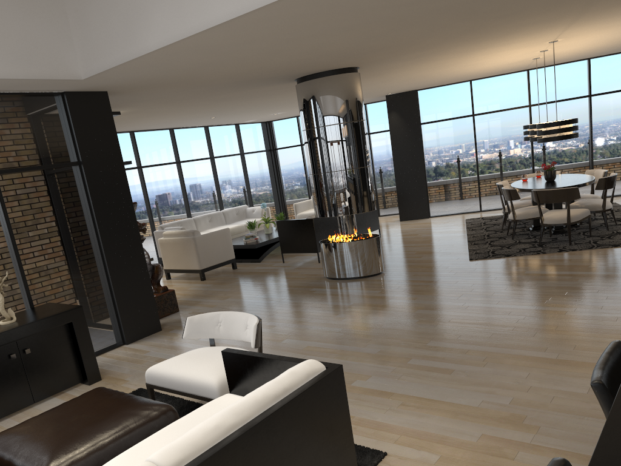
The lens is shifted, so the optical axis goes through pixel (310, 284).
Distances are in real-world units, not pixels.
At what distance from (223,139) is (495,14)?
8.45m

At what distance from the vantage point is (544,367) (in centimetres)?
390

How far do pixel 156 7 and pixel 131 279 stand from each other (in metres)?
2.95

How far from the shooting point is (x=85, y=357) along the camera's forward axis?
492cm

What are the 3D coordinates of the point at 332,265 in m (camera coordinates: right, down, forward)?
(0.31, -0.26, 7.48)

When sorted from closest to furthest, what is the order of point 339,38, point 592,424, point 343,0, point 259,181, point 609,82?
point 592,424, point 343,0, point 339,38, point 609,82, point 259,181

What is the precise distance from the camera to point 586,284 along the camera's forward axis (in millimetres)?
5609

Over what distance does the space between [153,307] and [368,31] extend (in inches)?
149

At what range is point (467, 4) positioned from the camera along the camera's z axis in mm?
4404

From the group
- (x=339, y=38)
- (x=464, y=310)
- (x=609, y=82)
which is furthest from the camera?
(x=609, y=82)

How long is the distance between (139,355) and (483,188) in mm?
8567

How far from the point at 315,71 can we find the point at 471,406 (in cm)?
477

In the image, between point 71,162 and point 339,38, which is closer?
point 339,38

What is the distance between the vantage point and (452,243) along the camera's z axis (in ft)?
29.0

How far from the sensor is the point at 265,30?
4194 millimetres

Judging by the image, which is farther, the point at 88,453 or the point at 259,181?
the point at 259,181

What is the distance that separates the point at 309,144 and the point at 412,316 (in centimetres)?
297

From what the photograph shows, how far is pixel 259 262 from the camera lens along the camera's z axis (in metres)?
9.77

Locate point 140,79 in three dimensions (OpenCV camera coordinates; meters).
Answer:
(-1.71, -2.06, 5.39)

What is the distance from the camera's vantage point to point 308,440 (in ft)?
7.83

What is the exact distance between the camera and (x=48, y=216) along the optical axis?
17.7ft

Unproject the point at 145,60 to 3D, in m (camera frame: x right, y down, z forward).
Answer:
(-1.42, -1.92, 4.61)

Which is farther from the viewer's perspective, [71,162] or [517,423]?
[71,162]
